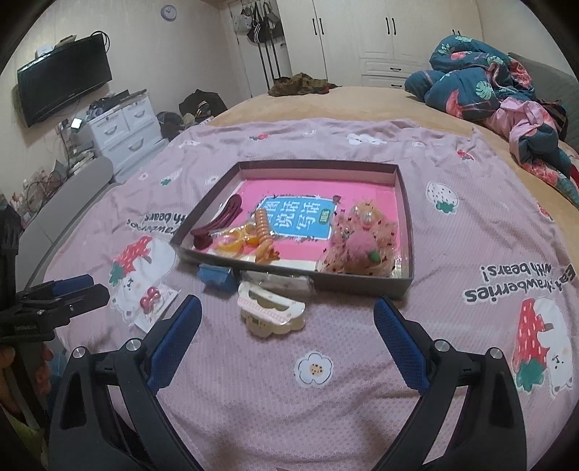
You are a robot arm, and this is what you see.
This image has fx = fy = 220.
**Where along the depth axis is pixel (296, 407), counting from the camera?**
149 millimeters.

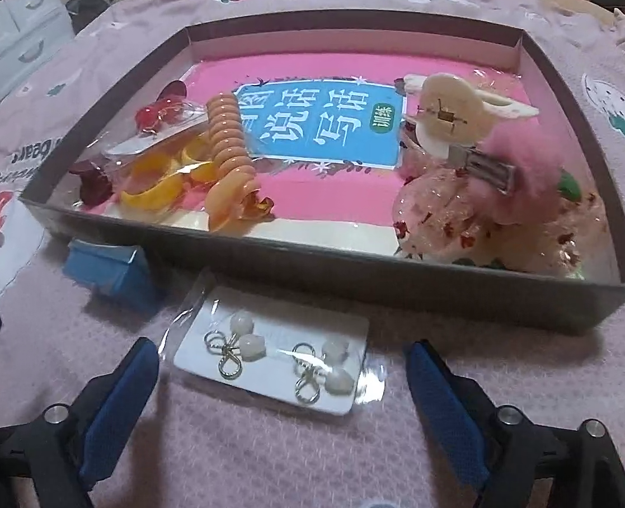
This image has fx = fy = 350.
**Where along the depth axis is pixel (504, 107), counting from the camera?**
128 millimeters.

